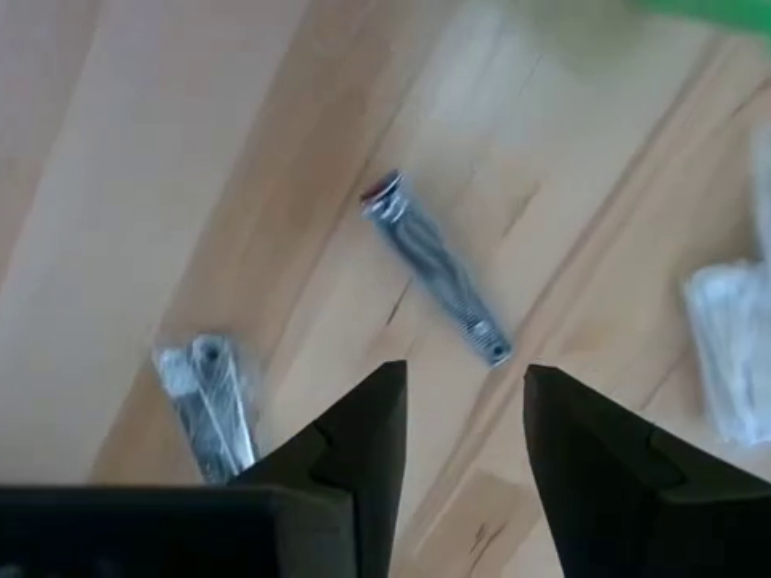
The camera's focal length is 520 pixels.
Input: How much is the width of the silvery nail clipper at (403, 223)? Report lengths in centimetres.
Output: 1.4 cm
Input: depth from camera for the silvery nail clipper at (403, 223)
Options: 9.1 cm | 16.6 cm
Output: 16.6 cm
